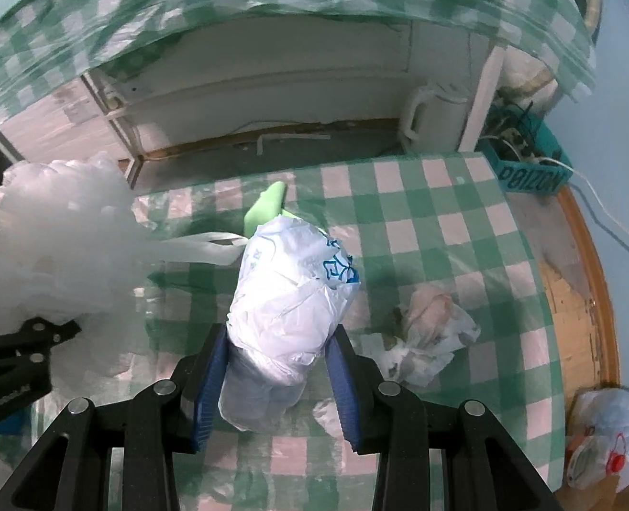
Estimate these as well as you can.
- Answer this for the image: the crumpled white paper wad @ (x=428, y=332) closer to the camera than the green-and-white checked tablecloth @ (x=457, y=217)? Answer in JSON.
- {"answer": true}
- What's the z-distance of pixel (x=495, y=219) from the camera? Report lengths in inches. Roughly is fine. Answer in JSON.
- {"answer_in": 11}
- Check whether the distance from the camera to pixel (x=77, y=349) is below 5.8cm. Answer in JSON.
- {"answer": false}
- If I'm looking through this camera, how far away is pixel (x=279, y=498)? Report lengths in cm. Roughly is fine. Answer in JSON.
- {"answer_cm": 18}
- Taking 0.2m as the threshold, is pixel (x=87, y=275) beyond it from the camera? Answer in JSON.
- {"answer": false}
